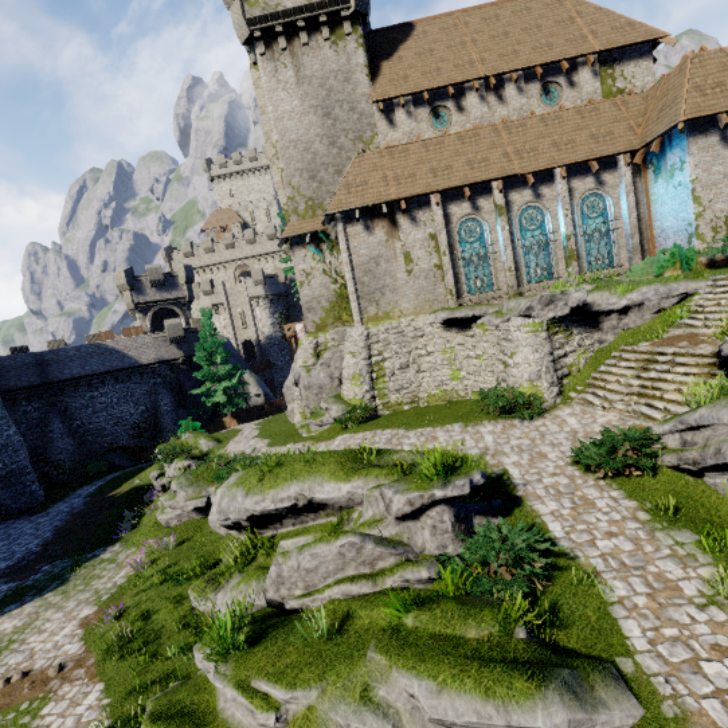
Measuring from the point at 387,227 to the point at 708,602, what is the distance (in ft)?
61.8

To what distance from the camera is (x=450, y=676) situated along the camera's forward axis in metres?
5.09

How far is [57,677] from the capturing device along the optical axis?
10.9 m

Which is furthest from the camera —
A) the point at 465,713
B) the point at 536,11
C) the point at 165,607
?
the point at 536,11

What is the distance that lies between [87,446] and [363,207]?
1250 inches

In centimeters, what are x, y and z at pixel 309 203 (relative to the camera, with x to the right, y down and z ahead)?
(-308, -907, 2460)

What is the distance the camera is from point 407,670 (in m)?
5.40

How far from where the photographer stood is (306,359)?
2450cm

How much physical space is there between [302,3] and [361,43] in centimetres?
355

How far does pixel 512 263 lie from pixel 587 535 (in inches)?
602

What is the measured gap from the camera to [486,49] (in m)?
24.0

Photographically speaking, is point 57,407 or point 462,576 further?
point 57,407

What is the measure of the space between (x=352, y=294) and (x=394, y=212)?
4.53m

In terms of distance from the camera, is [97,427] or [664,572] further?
[97,427]

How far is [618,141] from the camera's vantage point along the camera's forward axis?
20.6 metres

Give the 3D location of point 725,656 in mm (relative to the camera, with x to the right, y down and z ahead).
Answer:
(4817, 3894, 5611)

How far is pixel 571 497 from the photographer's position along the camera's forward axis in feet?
32.7

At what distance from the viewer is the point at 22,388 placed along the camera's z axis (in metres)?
33.2

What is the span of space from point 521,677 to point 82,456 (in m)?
40.2

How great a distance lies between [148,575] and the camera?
1482 centimetres

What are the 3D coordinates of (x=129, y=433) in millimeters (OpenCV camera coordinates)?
(-20734, 6173, 38048)

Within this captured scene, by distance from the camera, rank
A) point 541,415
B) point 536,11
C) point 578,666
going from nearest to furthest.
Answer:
point 578,666 → point 541,415 → point 536,11
